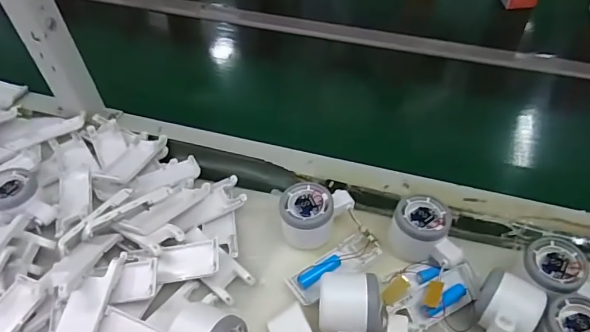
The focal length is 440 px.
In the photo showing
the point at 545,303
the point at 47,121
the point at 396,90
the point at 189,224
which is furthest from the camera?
the point at 396,90

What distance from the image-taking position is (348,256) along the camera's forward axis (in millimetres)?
462

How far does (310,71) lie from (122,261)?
3.441 ft

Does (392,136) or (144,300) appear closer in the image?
(144,300)

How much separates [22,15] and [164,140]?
0.209 m

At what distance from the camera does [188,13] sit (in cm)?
92.1

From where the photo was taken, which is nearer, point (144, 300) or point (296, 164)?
point (144, 300)

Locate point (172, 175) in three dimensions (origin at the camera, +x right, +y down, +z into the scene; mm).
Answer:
(-157, 14, 570)

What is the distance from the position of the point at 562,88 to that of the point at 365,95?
533mm

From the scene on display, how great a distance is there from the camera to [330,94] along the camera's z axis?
140.7 centimetres

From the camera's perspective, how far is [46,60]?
0.597m

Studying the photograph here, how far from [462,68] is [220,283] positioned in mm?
998

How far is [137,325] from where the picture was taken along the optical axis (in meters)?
0.416

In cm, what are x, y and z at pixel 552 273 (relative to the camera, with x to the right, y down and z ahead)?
(25.0, 10.5, 40.4)

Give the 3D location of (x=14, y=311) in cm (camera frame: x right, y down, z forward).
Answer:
(-27.2, 14.3, 42.3)

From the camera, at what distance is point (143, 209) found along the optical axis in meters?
0.508

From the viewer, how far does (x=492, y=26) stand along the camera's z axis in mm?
965

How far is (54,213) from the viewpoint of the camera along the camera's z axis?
51.1 centimetres

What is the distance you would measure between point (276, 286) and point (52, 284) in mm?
215

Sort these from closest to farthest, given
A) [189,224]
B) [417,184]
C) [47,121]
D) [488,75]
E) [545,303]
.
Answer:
[545,303] < [189,224] < [417,184] < [47,121] < [488,75]

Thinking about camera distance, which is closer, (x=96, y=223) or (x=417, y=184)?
(x=96, y=223)

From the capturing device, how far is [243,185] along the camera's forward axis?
56.3cm

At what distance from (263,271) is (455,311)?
205mm
